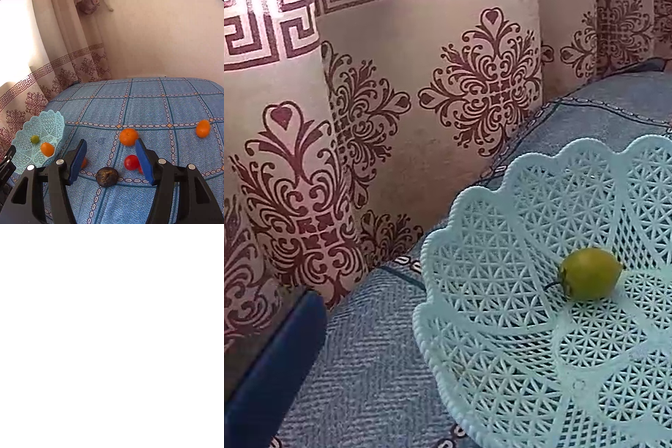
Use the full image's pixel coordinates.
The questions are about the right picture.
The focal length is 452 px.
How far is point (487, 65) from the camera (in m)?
0.385
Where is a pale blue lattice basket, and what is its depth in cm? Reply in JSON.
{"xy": [653, 389], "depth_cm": 17.4}
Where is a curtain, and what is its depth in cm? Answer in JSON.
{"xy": [228, 124], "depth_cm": 20.1}
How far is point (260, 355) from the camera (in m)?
0.076
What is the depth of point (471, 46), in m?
0.375
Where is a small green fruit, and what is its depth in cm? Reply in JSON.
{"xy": [590, 272], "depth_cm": 22.0}
